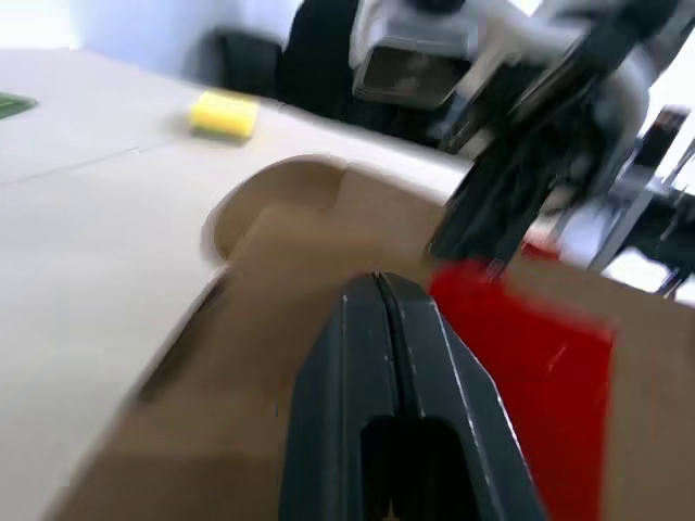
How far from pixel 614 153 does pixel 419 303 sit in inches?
4.69

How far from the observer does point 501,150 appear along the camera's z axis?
0.528 ft

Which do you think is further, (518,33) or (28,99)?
(28,99)

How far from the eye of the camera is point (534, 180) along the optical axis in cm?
15.4

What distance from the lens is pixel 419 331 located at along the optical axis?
2.65 inches

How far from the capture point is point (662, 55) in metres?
0.14

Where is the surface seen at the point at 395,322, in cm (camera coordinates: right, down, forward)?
(0.8, 1.0, 6.9)

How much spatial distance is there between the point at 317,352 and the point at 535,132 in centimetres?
13.0

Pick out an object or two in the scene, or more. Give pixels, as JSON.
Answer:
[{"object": "tape", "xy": [521, 347]}]

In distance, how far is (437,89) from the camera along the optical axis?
17.7 centimetres

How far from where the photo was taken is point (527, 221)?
15.5cm

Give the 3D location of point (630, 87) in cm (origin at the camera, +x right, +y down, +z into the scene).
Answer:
(9.2, -5.7, 13.7)

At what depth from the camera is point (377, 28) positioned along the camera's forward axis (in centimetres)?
16.3

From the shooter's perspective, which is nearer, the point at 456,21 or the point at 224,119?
the point at 456,21

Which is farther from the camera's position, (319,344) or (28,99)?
(28,99)

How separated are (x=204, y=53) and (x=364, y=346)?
99.0 centimetres

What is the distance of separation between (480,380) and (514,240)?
10.2 cm

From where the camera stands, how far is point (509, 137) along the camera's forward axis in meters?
0.16
